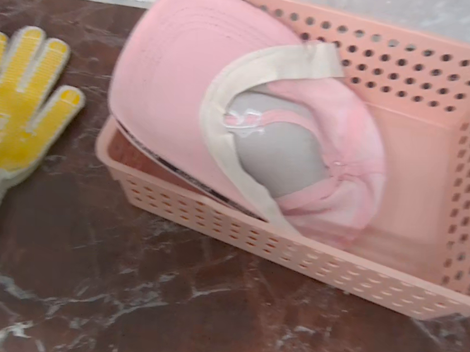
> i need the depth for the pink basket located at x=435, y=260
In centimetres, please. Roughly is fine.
32
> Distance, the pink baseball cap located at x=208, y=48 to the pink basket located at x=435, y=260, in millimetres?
254
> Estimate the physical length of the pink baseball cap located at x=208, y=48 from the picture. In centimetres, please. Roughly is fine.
25
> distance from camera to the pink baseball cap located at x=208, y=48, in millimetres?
321
